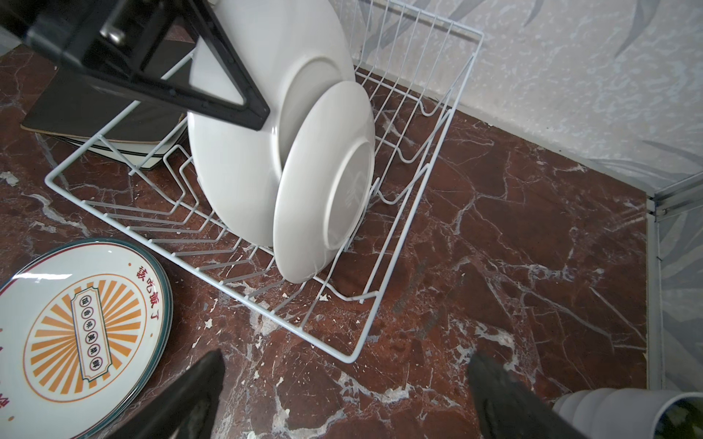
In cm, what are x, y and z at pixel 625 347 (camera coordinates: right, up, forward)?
(37.2, -15.5, 32.3)

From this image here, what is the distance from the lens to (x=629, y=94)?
14.56 inches

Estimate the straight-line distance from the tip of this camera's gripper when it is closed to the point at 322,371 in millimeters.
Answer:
231

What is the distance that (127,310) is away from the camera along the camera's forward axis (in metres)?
0.293

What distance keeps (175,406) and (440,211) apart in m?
0.376

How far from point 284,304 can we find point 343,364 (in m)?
0.098

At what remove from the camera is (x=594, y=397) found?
25.6 cm

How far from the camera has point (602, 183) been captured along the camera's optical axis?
0.420 meters

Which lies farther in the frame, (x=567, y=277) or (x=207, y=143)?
(x=567, y=277)

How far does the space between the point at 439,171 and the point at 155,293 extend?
42.9 centimetres

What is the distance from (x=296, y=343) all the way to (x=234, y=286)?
0.343ft

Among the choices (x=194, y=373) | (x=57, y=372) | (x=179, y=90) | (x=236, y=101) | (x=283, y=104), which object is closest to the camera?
(x=194, y=373)

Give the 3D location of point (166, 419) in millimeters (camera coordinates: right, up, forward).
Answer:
(-46, -49, 65)

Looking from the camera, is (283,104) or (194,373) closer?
(194,373)

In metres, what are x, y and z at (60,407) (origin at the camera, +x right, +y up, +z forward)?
(-0.290, -0.180, 0.253)

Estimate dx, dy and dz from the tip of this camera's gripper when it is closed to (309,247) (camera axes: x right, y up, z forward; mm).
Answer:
(-27, 30, 119)

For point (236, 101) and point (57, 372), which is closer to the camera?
point (236, 101)

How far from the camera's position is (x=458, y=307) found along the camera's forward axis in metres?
0.330

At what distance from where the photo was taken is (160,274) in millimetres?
293

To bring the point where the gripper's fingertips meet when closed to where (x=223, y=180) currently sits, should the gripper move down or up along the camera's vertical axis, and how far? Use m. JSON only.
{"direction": "up", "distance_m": 0.076}

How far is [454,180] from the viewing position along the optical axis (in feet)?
1.326

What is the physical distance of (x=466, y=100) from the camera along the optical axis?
0.485 metres

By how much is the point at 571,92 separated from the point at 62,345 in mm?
769

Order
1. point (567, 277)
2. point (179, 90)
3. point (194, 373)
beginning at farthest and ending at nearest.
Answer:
1. point (567, 277)
2. point (179, 90)
3. point (194, 373)

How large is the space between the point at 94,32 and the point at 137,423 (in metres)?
0.118

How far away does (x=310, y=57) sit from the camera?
0.182 meters

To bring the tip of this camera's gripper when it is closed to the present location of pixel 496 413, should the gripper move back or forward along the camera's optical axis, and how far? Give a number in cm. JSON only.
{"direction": "back", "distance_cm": 1.7}
